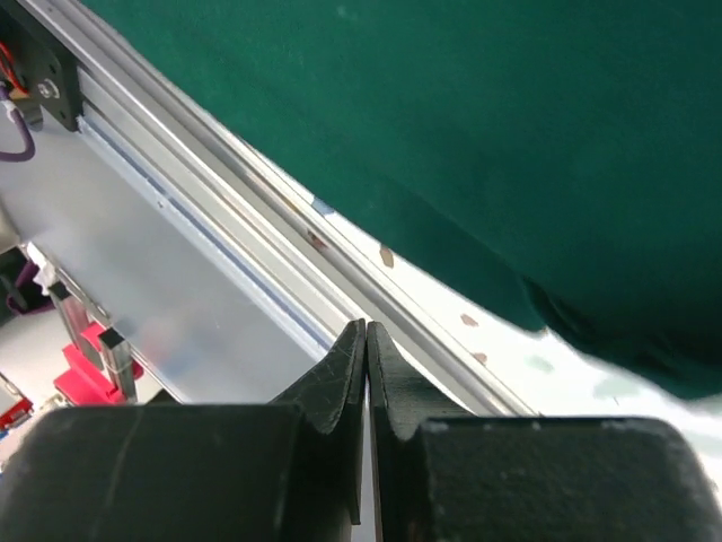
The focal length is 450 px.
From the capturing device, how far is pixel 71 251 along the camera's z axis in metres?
0.565

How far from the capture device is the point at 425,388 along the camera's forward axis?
0.291ft

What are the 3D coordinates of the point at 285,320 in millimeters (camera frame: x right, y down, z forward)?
(-62, 31, 326)

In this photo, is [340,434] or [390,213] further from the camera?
[390,213]

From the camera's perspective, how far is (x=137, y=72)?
0.264 metres

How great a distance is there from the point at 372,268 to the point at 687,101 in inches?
6.02

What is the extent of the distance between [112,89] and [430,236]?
23.8 centimetres

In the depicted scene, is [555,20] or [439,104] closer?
[555,20]

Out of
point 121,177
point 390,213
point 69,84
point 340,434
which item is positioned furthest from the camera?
point 121,177

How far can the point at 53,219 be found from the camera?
1.734ft

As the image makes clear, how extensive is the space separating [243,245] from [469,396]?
17.9cm

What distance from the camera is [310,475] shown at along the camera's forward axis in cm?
4.7

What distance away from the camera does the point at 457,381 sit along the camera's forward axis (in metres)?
0.254

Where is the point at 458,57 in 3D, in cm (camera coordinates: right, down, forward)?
(2.9, -7.2, 14.3)

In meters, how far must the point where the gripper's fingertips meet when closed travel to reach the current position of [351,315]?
0.127

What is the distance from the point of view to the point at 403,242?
0.691ft

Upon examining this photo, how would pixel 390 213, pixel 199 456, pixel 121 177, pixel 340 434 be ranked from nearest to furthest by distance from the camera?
pixel 199 456, pixel 340 434, pixel 390 213, pixel 121 177

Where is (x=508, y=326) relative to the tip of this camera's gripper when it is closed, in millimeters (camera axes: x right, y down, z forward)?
(65, 5, 55)

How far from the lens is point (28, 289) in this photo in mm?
1605

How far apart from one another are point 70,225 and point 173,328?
167mm

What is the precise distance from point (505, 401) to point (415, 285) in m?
0.082

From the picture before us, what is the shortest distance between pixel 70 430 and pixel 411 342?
23.3 centimetres

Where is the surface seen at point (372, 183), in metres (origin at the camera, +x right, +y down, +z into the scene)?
(0.001, -0.043, 0.201)

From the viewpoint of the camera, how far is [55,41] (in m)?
0.283

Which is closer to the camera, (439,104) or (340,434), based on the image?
(340,434)

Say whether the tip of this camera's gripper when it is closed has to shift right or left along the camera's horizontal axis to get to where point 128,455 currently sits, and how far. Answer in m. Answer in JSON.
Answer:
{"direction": "left", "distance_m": 0.016}

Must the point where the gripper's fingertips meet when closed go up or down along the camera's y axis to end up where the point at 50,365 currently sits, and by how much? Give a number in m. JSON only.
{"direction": "down", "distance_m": 0.352}
